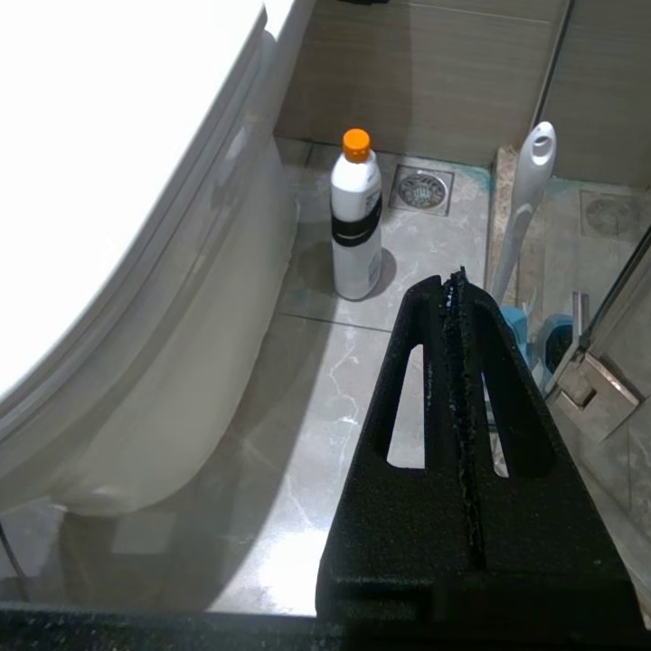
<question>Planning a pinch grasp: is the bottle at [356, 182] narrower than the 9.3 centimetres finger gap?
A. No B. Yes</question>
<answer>B</answer>
